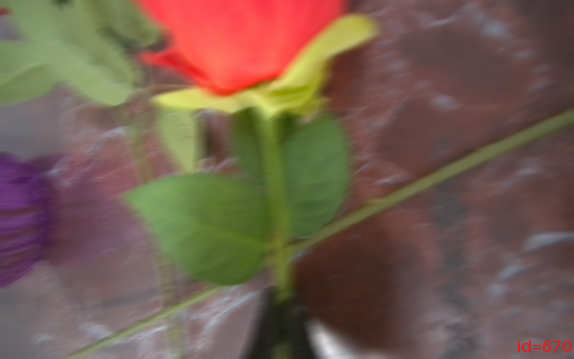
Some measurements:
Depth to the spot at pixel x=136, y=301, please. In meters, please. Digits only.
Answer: 0.137
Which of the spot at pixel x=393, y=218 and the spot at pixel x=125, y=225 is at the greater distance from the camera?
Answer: spot at pixel x=125, y=225
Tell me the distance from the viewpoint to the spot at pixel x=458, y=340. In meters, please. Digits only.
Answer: 0.076
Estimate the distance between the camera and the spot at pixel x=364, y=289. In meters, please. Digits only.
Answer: 0.086
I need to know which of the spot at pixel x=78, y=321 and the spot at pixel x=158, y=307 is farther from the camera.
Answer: spot at pixel x=78, y=321
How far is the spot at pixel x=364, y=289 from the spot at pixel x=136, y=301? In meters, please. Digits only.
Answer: 0.146
